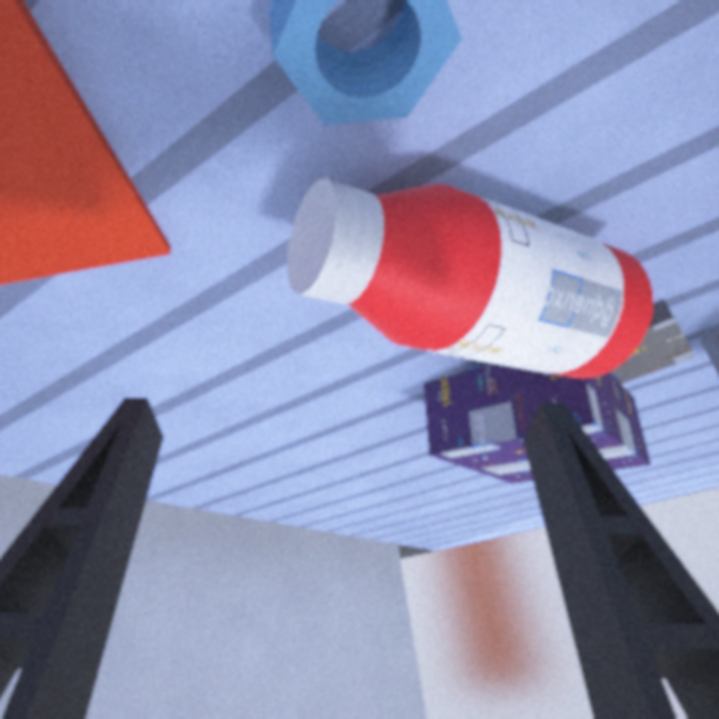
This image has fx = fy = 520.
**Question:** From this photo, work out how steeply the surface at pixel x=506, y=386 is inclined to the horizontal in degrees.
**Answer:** 90

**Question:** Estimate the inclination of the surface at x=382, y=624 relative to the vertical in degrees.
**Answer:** 0

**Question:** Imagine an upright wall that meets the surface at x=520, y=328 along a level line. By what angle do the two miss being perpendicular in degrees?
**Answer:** 20

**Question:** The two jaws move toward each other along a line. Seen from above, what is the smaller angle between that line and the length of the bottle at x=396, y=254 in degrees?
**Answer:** 28

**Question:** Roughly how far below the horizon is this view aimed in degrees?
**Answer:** 29

